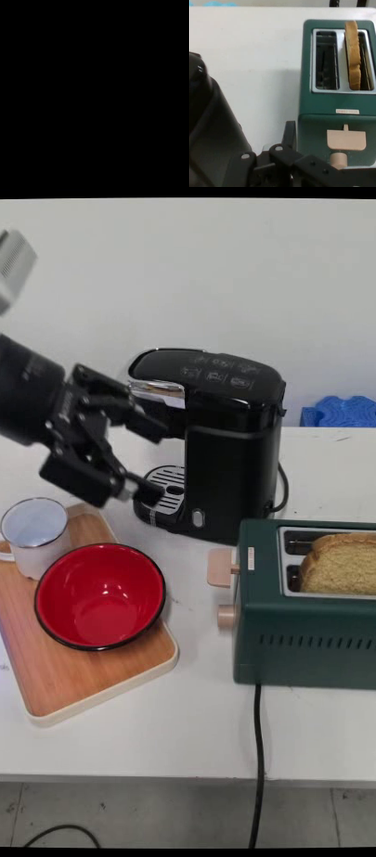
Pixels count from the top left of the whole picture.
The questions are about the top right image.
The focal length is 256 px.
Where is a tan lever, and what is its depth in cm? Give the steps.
Location: (347, 139)
Endpoints: (327, 136), (365, 138)
Span in the image = √((365 - 327)² + (138 - 136)²) = 38 px
True span ≈ 4.9 cm
Distance from the camera = focal length · true span / span in the image = 256 · 4.9 / 38 = 33.0 cm
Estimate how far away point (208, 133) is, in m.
0.30
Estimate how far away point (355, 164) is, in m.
0.43
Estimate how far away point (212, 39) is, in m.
0.66
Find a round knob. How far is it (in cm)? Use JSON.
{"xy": [338, 158], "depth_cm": 39.2}
